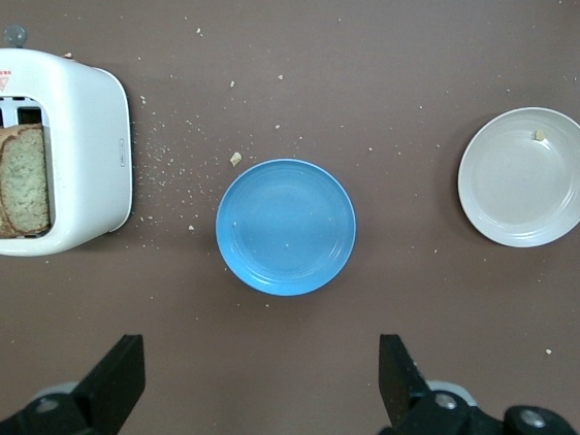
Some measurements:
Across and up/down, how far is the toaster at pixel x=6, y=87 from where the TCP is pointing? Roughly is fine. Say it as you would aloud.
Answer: two hundred eighty millimetres left / one hundred forty-nine millimetres up
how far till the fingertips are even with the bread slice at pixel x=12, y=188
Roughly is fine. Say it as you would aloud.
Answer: two hundred seventeen millimetres
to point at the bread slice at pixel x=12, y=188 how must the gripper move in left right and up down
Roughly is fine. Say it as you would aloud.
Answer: two hundred fifty-two millimetres left / forty-seven millimetres up
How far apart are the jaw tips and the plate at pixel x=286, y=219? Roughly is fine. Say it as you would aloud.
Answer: four hundred twenty-one millimetres
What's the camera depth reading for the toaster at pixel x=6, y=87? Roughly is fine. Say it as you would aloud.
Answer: four hundred eight millimetres
